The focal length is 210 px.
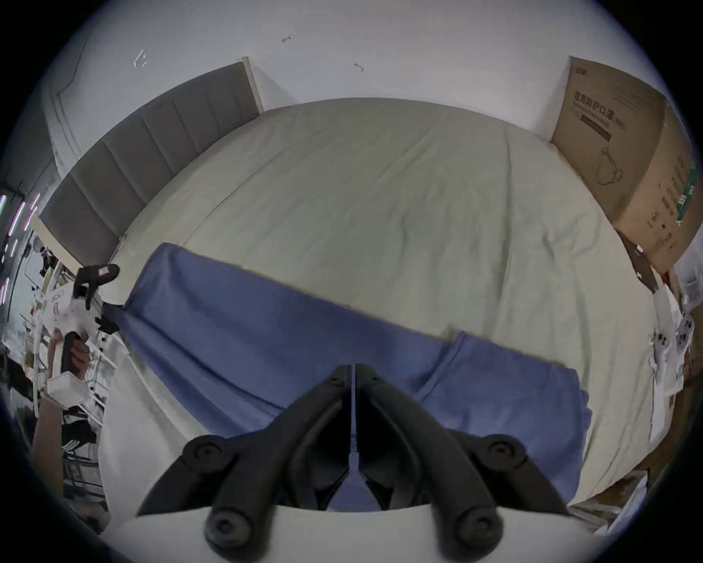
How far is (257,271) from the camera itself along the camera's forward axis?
0.787 feet

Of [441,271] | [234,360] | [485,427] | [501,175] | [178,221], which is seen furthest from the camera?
[178,221]

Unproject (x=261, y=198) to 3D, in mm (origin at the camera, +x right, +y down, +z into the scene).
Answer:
(-156, -144, 321)

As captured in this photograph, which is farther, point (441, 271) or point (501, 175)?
point (501, 175)

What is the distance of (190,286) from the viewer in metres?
0.239

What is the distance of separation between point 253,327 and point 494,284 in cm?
26.4

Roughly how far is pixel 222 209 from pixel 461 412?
1.478 ft

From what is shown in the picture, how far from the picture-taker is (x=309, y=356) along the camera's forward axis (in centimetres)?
17.3

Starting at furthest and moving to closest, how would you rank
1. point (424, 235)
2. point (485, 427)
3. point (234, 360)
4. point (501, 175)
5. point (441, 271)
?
point (501, 175) → point (424, 235) → point (441, 271) → point (234, 360) → point (485, 427)

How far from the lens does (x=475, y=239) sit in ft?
0.760

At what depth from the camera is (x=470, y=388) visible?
14.3 centimetres

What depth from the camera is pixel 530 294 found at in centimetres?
18.5

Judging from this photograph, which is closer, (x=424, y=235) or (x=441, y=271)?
(x=441, y=271)

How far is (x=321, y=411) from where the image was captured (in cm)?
6.5

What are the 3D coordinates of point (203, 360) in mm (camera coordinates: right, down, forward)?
(-161, 86, 178)

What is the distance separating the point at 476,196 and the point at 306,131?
19.12 inches

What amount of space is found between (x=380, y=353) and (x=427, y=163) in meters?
0.344

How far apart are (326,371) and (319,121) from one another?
2.263 ft

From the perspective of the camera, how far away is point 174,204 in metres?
0.397

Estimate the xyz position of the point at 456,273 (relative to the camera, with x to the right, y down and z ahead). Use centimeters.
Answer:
(11.5, -0.9, 21.0)

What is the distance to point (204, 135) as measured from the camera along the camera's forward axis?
60.0 cm

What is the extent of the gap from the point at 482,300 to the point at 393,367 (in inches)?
4.67

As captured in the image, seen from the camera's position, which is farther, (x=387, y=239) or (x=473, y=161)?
(x=473, y=161)
